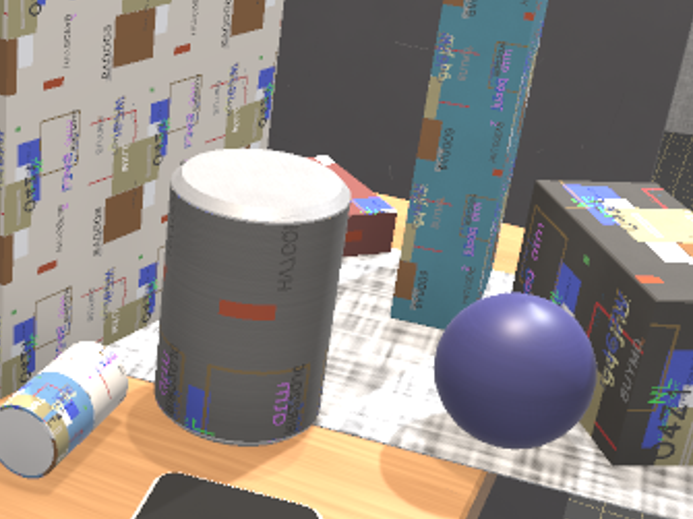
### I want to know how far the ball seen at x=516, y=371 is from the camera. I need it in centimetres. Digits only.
51.5

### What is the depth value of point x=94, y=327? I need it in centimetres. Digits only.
56.7

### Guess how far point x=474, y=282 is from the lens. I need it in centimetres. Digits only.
63.2

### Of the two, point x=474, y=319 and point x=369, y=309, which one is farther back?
point x=369, y=309

